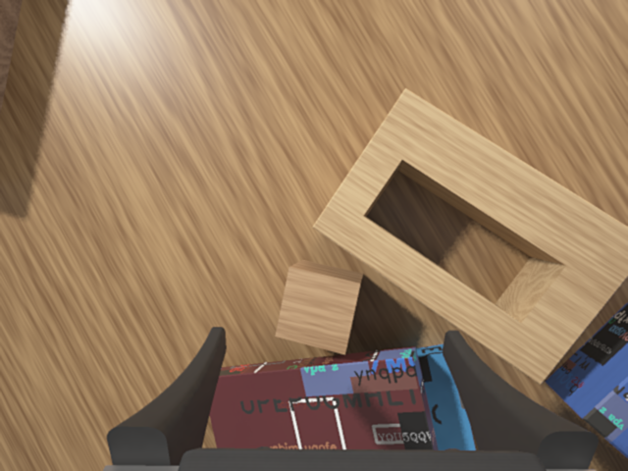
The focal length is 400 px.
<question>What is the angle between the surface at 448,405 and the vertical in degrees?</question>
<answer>90</answer>
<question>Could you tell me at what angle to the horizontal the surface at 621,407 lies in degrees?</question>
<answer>0</answer>
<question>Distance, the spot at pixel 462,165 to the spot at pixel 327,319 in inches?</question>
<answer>3.2</answer>
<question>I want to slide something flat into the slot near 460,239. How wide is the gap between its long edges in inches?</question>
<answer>1.0</answer>
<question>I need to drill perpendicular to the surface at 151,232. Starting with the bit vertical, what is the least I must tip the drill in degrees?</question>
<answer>0</answer>
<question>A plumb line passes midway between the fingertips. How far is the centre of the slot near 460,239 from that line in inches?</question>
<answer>2.2</answer>
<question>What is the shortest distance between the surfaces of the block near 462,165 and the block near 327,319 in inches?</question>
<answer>0.3</answer>
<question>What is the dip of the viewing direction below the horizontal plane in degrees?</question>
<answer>80</answer>
